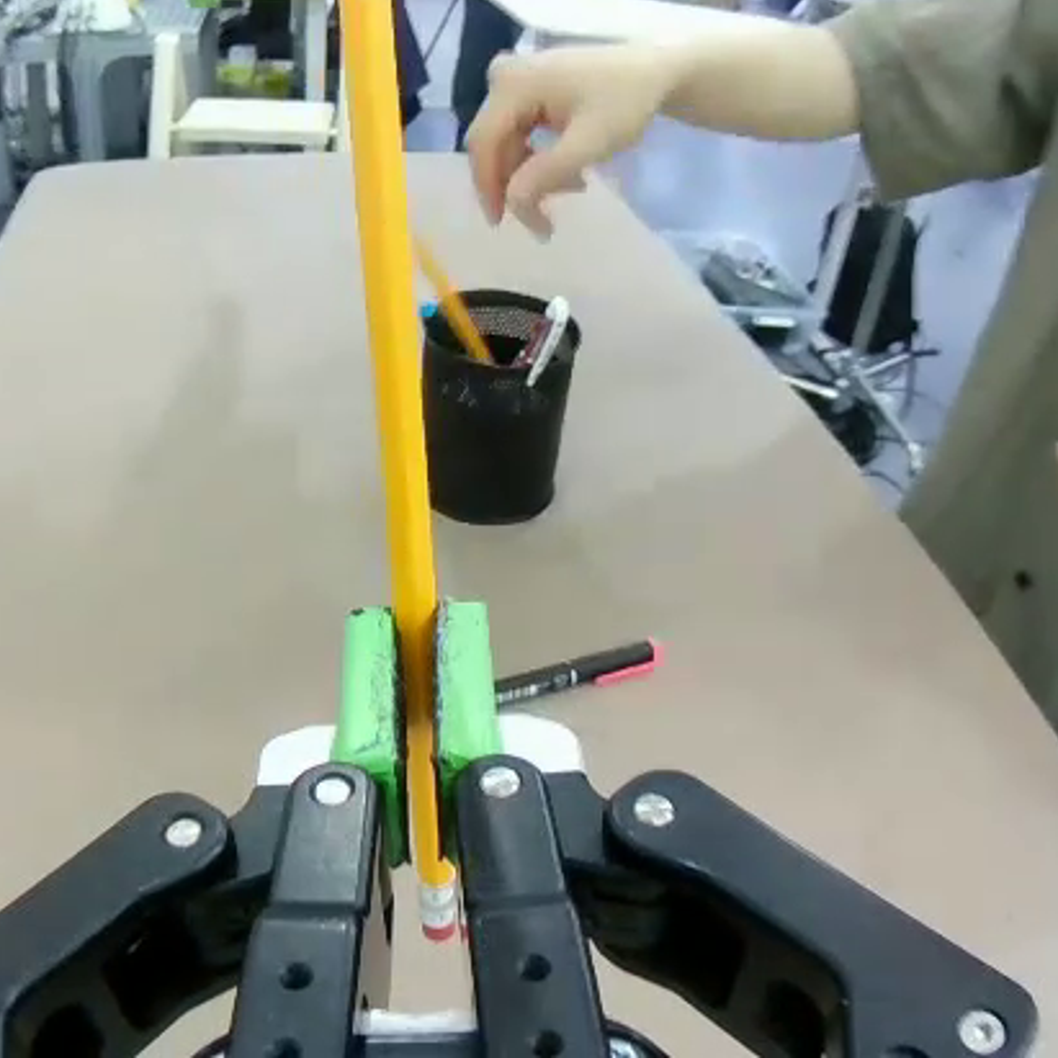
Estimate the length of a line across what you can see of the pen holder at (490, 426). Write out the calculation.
Physical span ≈ 12.5 cm
Edges: (491, 524), (505, 291)
Span in pixels = √((505 - 491)² + (524 - 291)²) = 233 px
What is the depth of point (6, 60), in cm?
214.5
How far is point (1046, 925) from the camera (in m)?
0.293
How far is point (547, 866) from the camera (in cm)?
8.8
